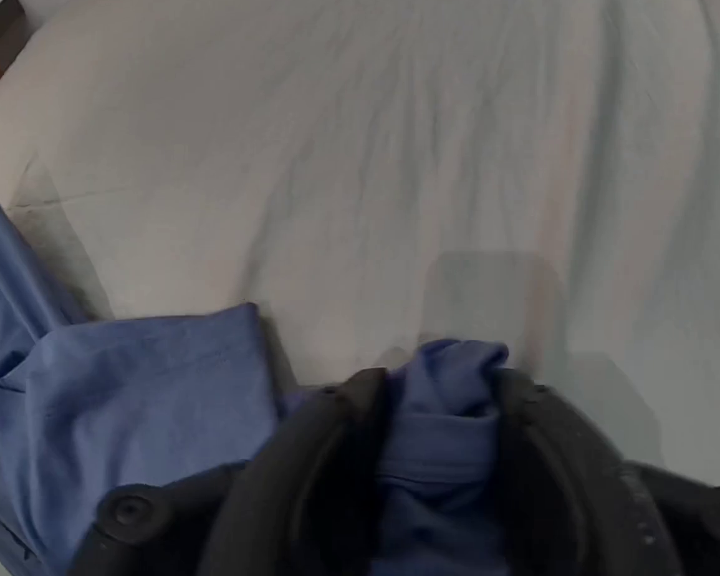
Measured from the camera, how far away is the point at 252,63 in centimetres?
18.0

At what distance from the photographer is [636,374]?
89mm

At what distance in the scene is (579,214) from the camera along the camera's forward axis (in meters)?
0.107

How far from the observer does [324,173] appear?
140 millimetres

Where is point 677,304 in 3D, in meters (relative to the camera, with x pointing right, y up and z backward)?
(0.107, -0.011, -0.088)

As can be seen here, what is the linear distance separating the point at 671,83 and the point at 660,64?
0.017 metres

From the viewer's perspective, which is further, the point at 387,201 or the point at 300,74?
the point at 300,74

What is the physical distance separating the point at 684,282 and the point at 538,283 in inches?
2.27

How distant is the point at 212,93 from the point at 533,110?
6.98 inches

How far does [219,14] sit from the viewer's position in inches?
8.70

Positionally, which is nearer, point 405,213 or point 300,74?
point 405,213

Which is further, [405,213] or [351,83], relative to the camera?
[351,83]

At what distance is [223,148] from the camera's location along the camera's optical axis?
161 mm

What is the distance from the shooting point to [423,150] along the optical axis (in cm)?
13.1

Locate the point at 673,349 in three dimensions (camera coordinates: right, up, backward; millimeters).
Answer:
(101, -26, -85)

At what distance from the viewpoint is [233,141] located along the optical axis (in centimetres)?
16.0

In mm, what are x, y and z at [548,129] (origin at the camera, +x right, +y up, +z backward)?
(76, 64, -119)

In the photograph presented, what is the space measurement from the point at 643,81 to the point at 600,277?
0.376 feet

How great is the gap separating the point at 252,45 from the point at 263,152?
102mm

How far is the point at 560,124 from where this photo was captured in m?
0.119
